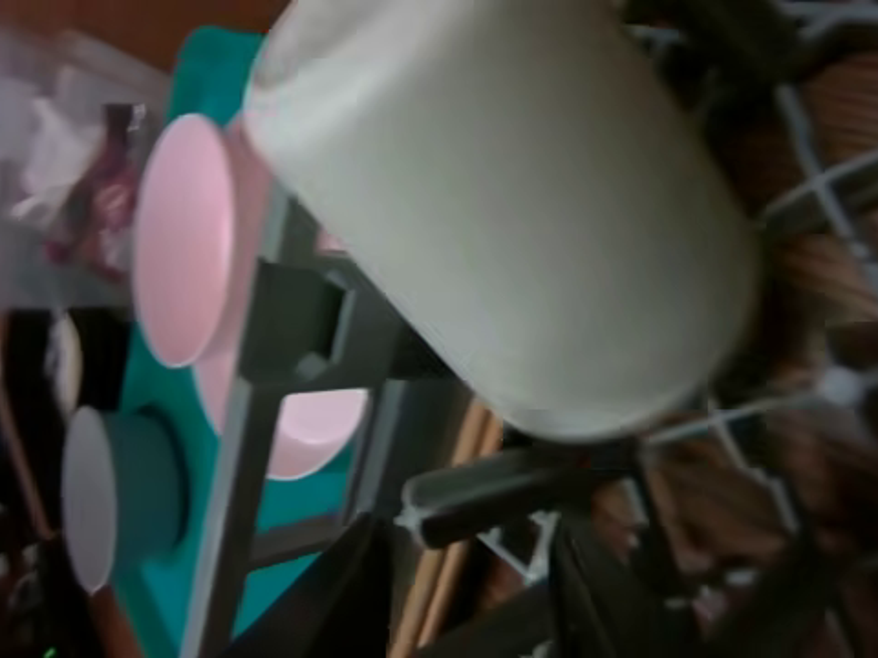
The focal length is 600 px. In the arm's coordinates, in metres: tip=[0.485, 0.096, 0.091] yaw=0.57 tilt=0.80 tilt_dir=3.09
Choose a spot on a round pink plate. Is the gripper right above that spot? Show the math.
Round pink plate: at (321, 417)
Going straight down, the gripper lands at: (520, 521)
Gap right in the image ≈ -0.174 m
Gap up in the image ≈ -0.008 m, ignoring height (the point only appears above the landing spot because of the viewpoint)
Image right, in the arm's axes = (cos(yaw), sin(yaw)) = (cos(0.57), sin(0.57)) = (0.842, 0.540)
Image up, in the arm's axes = (-sin(yaw), cos(yaw)) = (-0.540, 0.842)
Move = gap right × image right + gap up × image up = -0.174 × (0.842, 0.540) + (-0.008) × (-0.540, 0.842) = (-0.142, -0.101) m
Target = tip + move = (0.485, 0.096) + (-0.142, -0.101) = (0.343, -0.005) m
Distance to move = √((-0.142)² + (-0.101)²) = 0.174 m
Lined up (within 0.02 m)? 0.174 ≥ 0.02, so no
